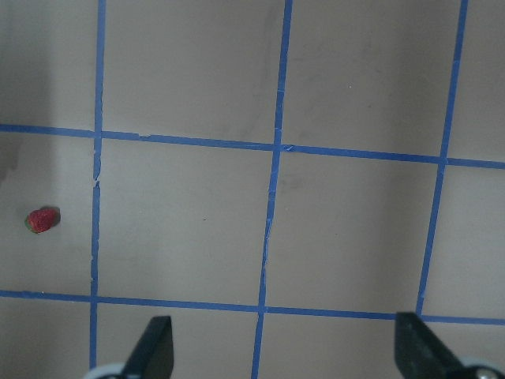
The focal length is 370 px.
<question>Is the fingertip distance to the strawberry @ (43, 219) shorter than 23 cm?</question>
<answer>no</answer>
